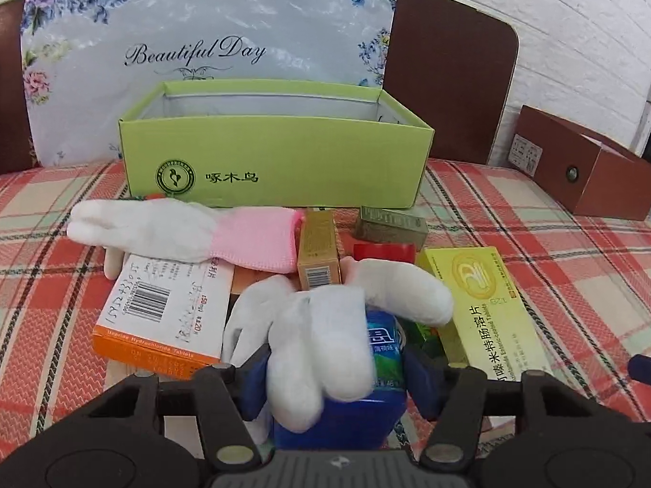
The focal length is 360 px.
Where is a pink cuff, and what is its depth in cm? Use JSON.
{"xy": [254, 237], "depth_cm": 22.5}
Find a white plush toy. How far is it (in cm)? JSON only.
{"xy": [315, 332], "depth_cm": 13.4}
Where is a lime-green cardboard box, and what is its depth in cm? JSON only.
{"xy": [215, 142], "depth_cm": 27.0}
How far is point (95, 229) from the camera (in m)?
0.185
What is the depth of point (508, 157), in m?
0.575
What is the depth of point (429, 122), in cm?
47.7
